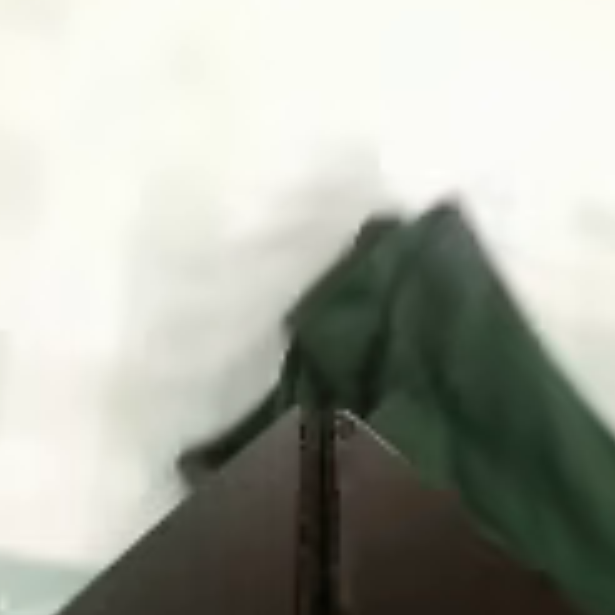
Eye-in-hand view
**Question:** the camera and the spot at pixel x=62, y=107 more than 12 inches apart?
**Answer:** yes

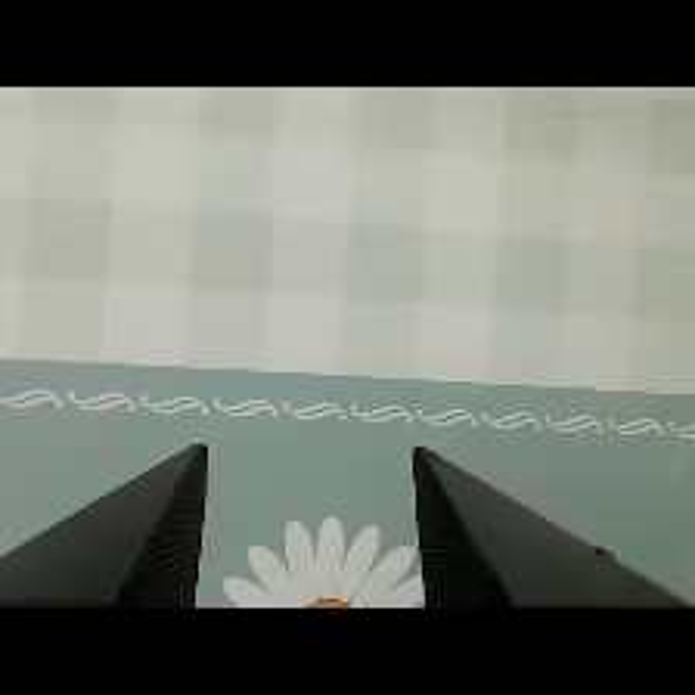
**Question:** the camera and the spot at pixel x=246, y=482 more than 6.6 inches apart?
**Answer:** yes

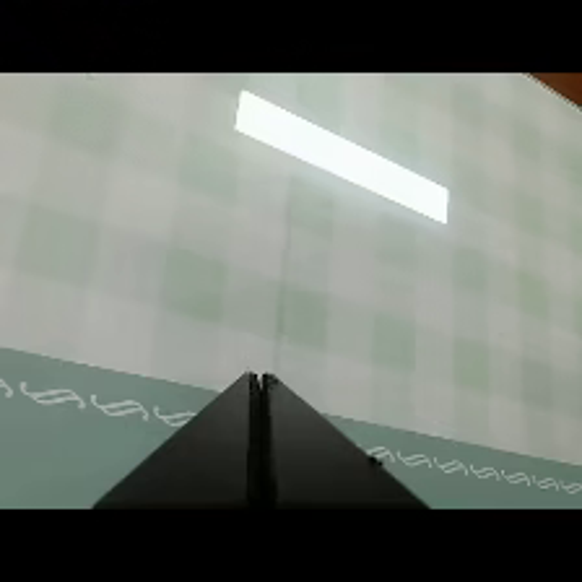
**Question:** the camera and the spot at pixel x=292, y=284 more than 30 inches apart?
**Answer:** no

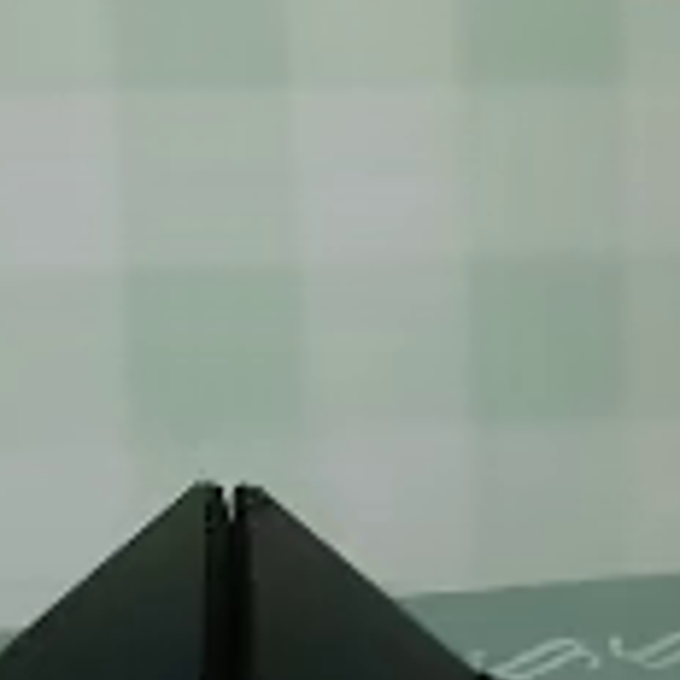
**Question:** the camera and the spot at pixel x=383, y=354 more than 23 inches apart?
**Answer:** no

